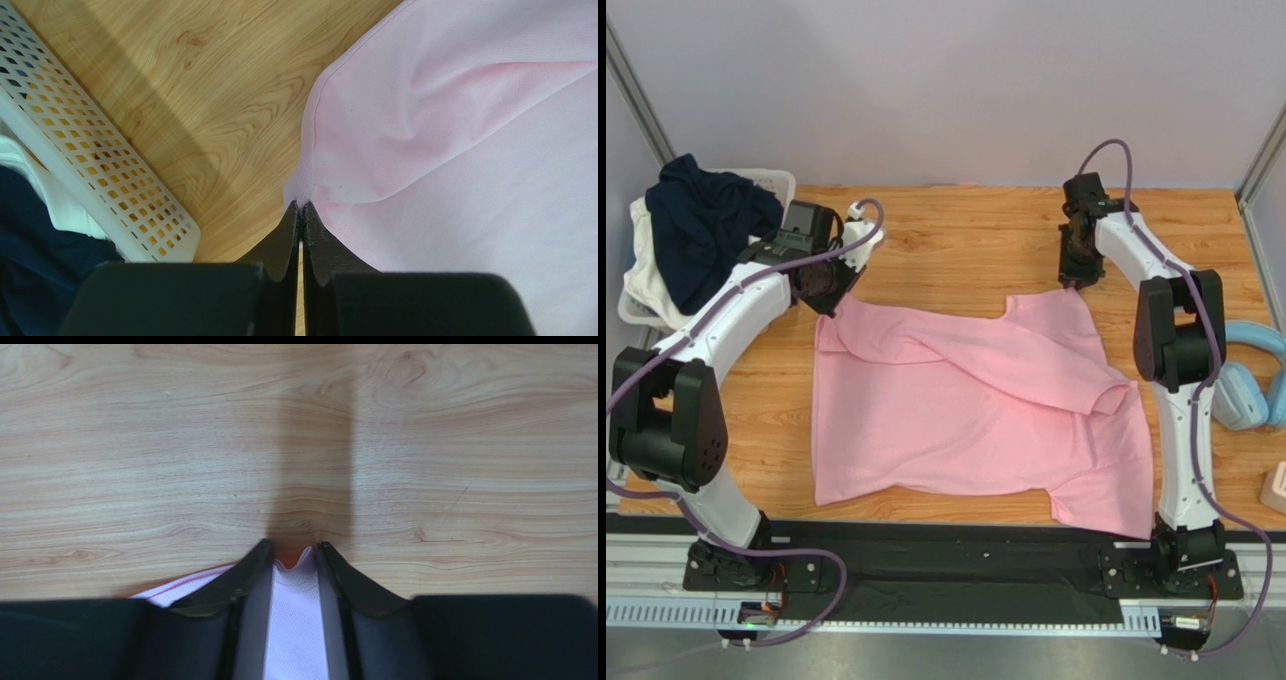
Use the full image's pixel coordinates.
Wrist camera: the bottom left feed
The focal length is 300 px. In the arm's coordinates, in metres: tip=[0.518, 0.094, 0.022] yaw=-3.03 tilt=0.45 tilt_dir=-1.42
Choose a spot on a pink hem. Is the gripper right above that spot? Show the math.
Pink hem: at (303, 563)
Spot straight below the gripper: (294, 543)
Offset right in the picture ≈ 0.005 m
Offset up in the picture ≈ -0.012 m
Picture right, in the arm's axes = (cos(yaw), sin(yaw)) = (cos(-3.03), sin(-3.03)) = (-0.994, -0.111)
Picture up, in the arm's axes = (-sin(yaw), cos(yaw)) = (0.111, -0.994)
Move = offset right · picture right + offset up · picture up = 0.005 · (-0.994, -0.111) + (-0.012) · (0.111, -0.994) = (-0.006, 0.011) m
Target = tip + move = (0.518, 0.094) + (-0.006, 0.011) = (0.512, 0.105) m
Distance to move = √((-0.006)² + 0.011²) = 0.013 m
Lined up (within 0.02 m)? 0.013 < 0.02, so yes
